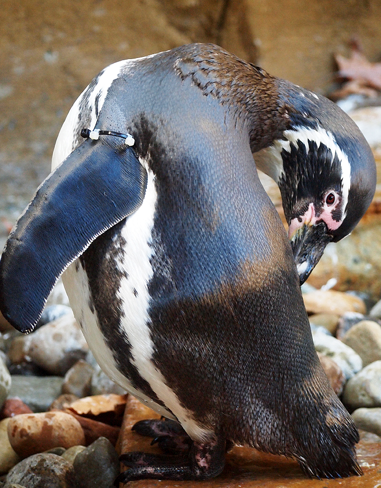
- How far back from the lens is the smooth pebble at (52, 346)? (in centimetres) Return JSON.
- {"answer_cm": 86.7}
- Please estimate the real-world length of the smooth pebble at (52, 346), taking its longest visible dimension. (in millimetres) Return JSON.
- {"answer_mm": 75}
